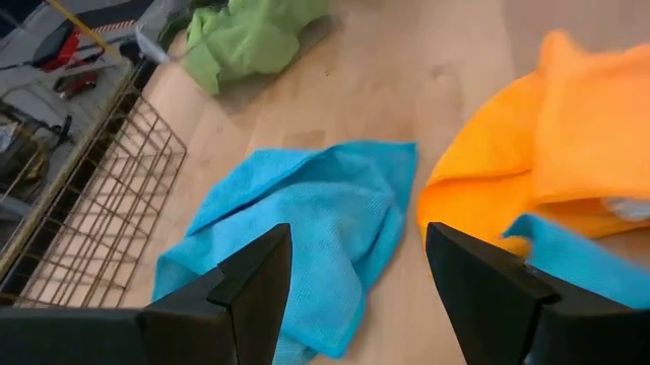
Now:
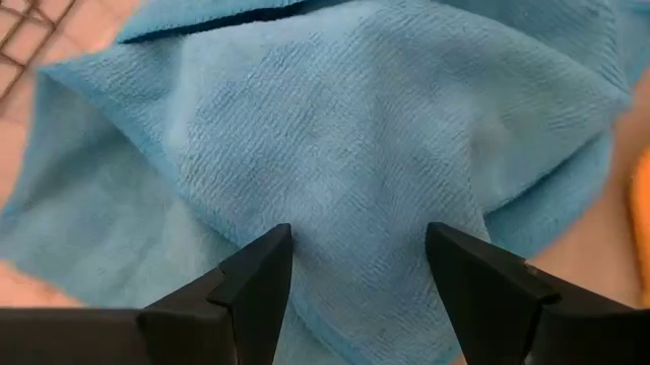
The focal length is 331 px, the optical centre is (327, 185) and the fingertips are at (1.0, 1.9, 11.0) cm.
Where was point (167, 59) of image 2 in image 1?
[208, 236]
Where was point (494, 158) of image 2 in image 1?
[351, 233]
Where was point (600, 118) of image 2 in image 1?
[381, 203]
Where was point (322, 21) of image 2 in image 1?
[261, 205]
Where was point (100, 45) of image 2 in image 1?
[179, 239]
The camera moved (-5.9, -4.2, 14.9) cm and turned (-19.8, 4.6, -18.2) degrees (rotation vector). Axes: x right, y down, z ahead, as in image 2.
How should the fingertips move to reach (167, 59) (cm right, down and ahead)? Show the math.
Same point in image 1: (208, 236)
Lens distortion: small, but the parallax is too slight for a reliable depth
Depth ≈ 12.2 cm
Right of the camera = (x − centre x) × depth / focal length = (167 − 327) × 12.2 / 331 = -5.9 cm
Down from the camera = (y − centre y) × depth / focal length = (59 − 185) × 12.2 / 331 = -4.6 cm
Offset = (right, down, depth) − fingertips = (-5.9, -4.6, 12.2) − (1.0, 1.9, 11.0) = (-6.9, -6.5, 1.2) cm
If I closed now, would that point be between the fingertips? no
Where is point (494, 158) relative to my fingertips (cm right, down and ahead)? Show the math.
Same point in image 1: (351, 233)
Lens distortion: small
With the camera's turn undone = (351, 233) rotated by (19.8, -4.6, 18.2) degrees = (327, 120)
Parallax in x = 327 − 494 = -167 px
Pixels from centre = 327 − 327 = 0 px
Depth = (focal length × move right − pixels from centre × move ahead) / parallax = (331 × (-5.9) − 0 × 14.9) / (-167) = (-1952.9 − 0) / (-167) = -1952.9 / (-167) = 11.7 cm
Right of the camera = (x − centre x) × depth / focal length = (494 − 327) × 11.7 / 331 = 5.9 cm
Down from the camera = (y − centre y) × depth / focal length = (158 − 185) × 11.7 / 331 = -1.0 cm
Offset = (right, down, depth) − fingertips = (5.9, -1.0, 11.7) − (1.0, 1.9, 11.0) = (4.9, -2.9, 0.7) cm
If I closed now, would that point be between the fingertips? no
